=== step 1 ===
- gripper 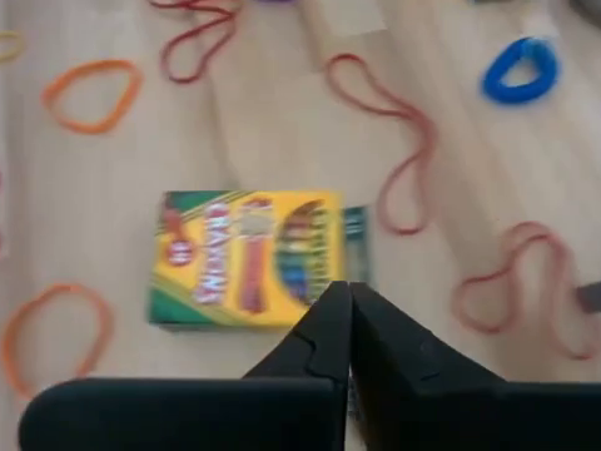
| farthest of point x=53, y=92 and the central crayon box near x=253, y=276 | Point x=53, y=92 |
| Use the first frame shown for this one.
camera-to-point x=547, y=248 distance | 23 cm |
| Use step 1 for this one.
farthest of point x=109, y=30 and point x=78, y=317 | Point x=109, y=30 |
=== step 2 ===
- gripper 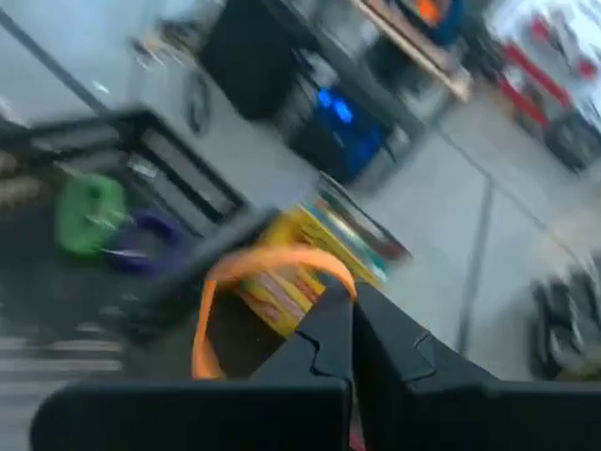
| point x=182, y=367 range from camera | 24 cm |
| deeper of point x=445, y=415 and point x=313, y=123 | Point x=313, y=123 |
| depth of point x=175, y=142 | 30 cm |
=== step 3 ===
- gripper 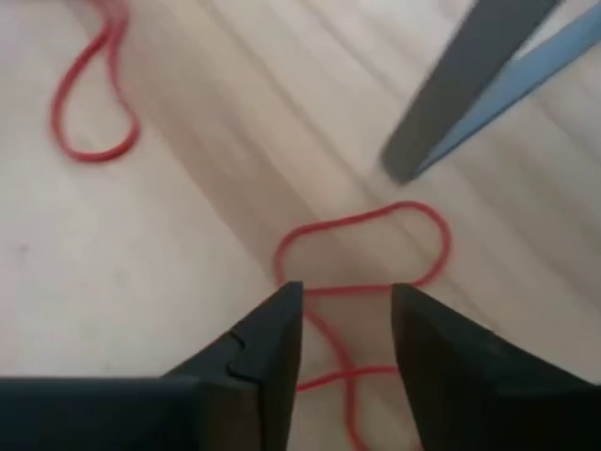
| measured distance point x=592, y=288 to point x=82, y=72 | 21 cm |
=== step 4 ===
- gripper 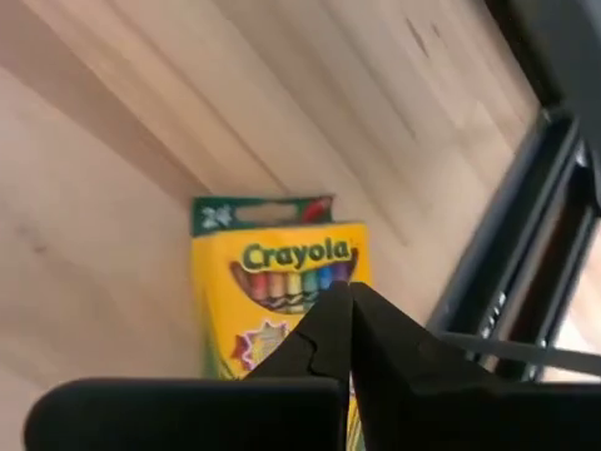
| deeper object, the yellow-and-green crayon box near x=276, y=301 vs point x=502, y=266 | Point x=502, y=266 |
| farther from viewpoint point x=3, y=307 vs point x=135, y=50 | Point x=135, y=50 |
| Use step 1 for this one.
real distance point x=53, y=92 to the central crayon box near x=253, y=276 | 20 cm |
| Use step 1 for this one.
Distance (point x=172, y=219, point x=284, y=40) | 16 cm |
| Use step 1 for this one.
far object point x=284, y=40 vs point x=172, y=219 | Point x=284, y=40 |
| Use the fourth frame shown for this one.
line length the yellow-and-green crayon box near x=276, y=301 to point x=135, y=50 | 11 cm |
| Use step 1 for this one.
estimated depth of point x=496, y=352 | 21 cm |
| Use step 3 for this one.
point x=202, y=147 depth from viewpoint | 15 cm |
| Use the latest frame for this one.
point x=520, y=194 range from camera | 26 cm |
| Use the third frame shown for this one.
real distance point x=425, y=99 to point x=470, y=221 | 6 cm |
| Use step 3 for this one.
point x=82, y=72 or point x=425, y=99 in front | Point x=425, y=99 |
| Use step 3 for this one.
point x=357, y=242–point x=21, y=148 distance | 12 cm |
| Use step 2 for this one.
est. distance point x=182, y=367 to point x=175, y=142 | 16 cm |
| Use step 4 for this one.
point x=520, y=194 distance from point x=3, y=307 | 27 cm |
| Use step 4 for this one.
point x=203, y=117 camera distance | 16 cm |
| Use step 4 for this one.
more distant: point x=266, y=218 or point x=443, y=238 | Point x=443, y=238 |
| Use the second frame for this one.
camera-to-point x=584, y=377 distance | 212 cm |
